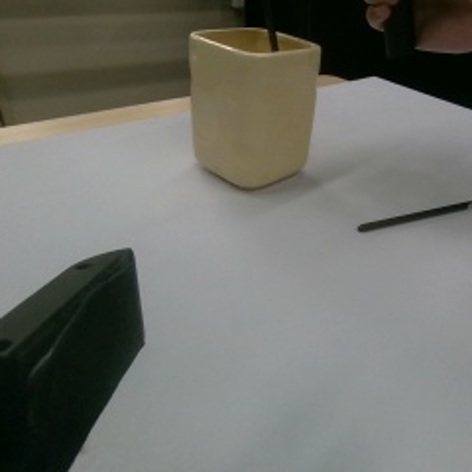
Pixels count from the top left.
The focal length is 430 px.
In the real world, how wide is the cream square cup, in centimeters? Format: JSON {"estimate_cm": 9.8}
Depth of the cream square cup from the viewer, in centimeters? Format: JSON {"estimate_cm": 30.0}
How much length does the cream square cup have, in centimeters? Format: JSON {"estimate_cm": 14.0}
